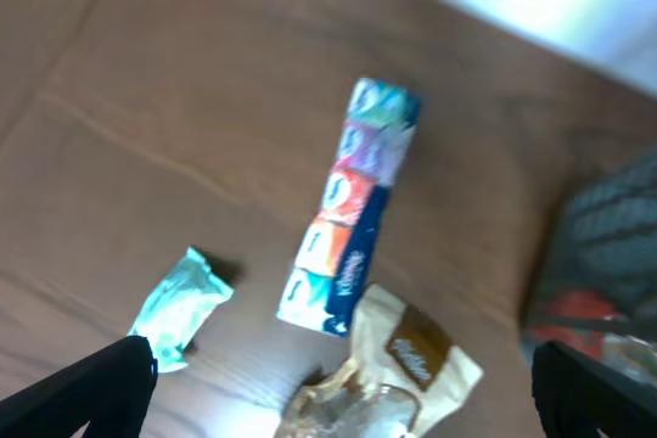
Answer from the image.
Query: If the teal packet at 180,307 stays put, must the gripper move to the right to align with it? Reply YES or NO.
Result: NO
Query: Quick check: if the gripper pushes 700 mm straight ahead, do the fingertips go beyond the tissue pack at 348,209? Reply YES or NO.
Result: YES
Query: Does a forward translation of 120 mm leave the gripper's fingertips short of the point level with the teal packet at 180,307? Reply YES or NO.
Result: YES
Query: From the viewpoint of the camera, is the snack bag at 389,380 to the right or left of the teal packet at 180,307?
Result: right
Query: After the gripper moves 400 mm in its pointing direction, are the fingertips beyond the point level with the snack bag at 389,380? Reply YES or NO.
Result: YES
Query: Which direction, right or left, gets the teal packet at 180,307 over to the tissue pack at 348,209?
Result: right
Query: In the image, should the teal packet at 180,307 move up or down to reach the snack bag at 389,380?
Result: down
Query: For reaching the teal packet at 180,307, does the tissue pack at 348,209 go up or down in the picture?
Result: down
